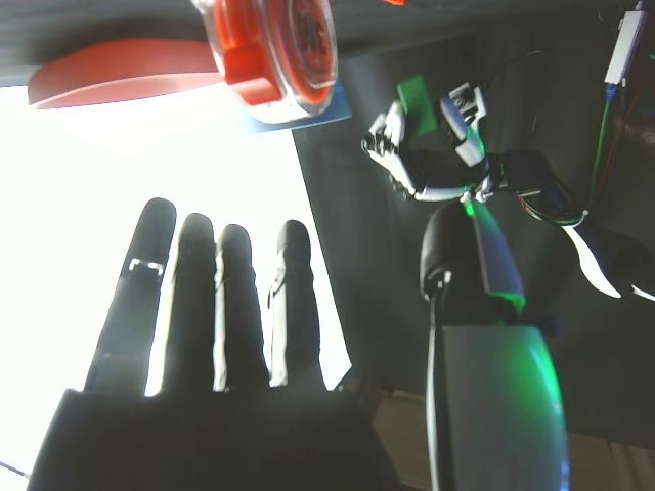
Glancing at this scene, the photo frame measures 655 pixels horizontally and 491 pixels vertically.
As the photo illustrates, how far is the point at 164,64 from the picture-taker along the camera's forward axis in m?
0.234

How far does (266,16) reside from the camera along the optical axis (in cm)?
11.7

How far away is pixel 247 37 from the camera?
116mm

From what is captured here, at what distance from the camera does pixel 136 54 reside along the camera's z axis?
23.0 cm

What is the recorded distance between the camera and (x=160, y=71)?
0.753 ft

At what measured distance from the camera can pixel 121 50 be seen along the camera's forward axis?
23.0 cm

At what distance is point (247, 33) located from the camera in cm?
11.6
